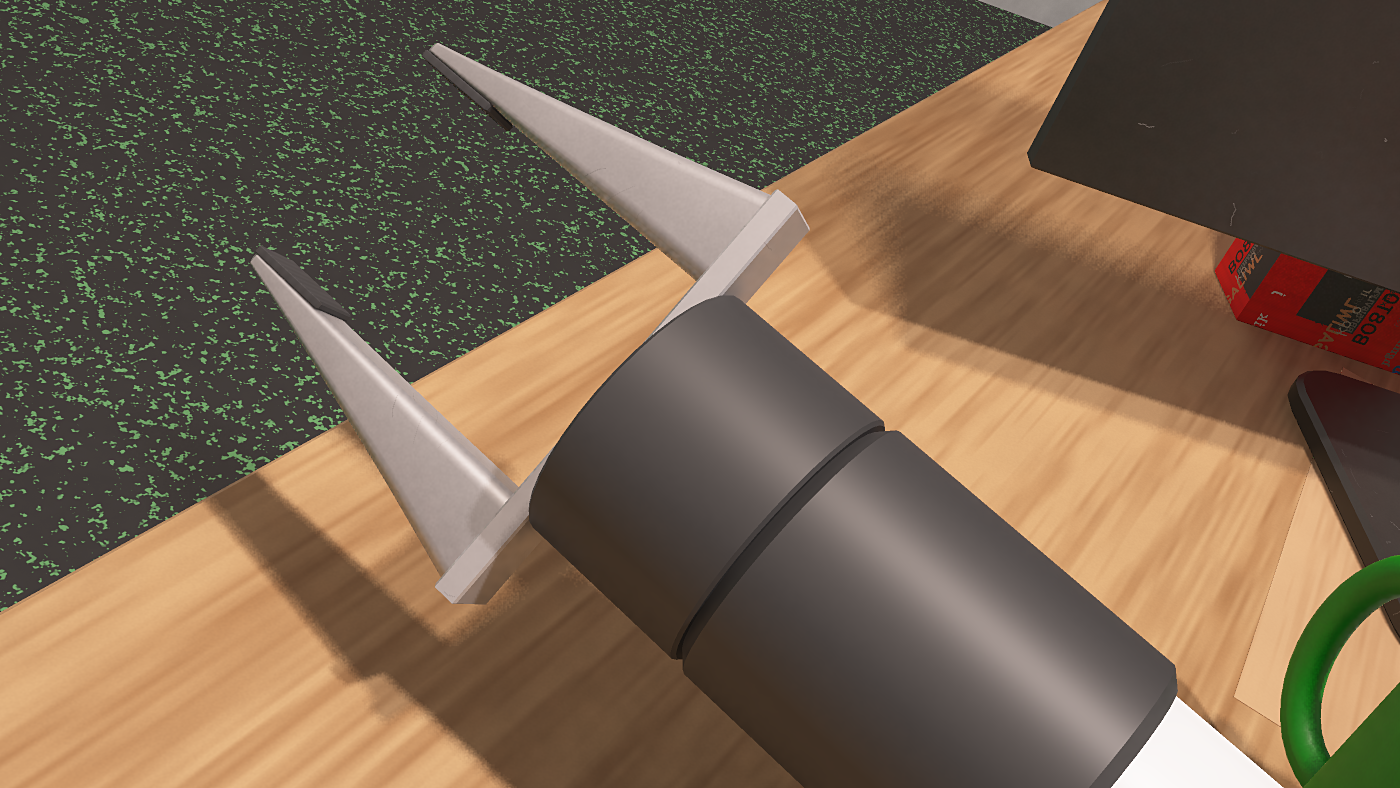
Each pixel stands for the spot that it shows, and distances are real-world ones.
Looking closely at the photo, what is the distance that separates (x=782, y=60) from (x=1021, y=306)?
241.3cm

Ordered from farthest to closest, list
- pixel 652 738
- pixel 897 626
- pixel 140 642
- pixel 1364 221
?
pixel 1364 221
pixel 652 738
pixel 140 642
pixel 897 626

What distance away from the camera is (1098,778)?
9.87 inches

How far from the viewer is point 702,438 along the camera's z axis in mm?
273

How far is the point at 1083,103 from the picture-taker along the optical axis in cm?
44.6

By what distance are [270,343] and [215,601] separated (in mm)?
1472

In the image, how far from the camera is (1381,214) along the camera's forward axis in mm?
465

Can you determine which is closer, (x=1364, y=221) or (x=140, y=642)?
(x=140, y=642)

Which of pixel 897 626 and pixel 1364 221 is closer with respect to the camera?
pixel 897 626

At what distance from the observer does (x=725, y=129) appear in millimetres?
2597

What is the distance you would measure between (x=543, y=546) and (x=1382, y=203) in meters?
0.278

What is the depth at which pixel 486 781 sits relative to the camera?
32.6cm

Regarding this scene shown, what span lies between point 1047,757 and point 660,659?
5.39 inches

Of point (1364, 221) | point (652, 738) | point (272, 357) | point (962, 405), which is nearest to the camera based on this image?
point (652, 738)

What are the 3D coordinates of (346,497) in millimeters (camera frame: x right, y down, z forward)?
(-88, 26, 377)

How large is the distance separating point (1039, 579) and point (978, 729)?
0.104 ft

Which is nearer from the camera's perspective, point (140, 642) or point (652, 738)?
point (140, 642)

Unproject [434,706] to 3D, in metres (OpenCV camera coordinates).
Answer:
(-0.059, 0.070, 0.336)

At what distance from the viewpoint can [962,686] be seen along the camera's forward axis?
0.841 ft

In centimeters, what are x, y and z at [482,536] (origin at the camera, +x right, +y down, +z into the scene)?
(-4.3, 2.8, 30.1)

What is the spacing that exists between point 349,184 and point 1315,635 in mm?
1833

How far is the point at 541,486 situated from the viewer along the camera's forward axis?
286mm

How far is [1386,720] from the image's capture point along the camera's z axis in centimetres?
32.8
